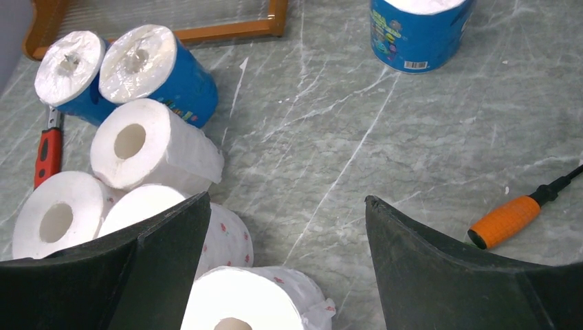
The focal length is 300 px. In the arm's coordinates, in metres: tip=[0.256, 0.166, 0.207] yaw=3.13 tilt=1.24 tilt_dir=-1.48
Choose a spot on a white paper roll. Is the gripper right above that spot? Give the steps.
White paper roll: pixel (262, 298)
Where the gripper would land: (343, 240)
Gap right in the image ~ -0.044 m
Gap up in the image ~ -0.052 m
Image right, in the arm's axes = (cos(yaw), sin(yaw)) = (cos(3.13), sin(3.13)) = (-1.000, 0.012)
Image up, in the arm's axes = (-sin(yaw), cos(yaw)) = (-0.012, -1.000)
Move = gap right * image right + gap up * image up = -0.044 * (-1.000, 0.012) + (-0.052) * (-0.012, -1.000) = (0.045, 0.051) m
Goal = tip + move = (0.256, 0.166) + (0.045, 0.051) = (0.301, 0.217) m
Distance to move = sqrt(0.045**2 + 0.051**2) = 0.068 m
Lined up (within 0.02 m)? 0.068 >= 0.02, so no
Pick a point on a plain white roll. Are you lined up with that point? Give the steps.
Plain white roll: pixel (150, 149)
Where the gripper would land: (343, 240)
Gap right in the image ~ -0.177 m
Gap up in the image ~ 0.084 m
Image right, in the arm's axes = (cos(yaw), sin(yaw)) = (cos(3.13), sin(3.13)) = (-1.000, 0.012)
Image up, in the arm's axes = (-sin(yaw), cos(yaw)) = (-0.012, -1.000)
Move = gap right * image right + gap up * image up = -0.177 * (-1.000, 0.012) + 0.084 * (-0.012, -1.000) = (0.176, -0.086) m
Goal = tip + move = (0.256, 0.166) + (0.176, -0.086) = (0.432, 0.080) m
Distance to move = sqrt(0.176**2 + (-0.086)**2) = 0.196 m
Lined up (within 0.02 m)? 0.196 >= 0.02, so no
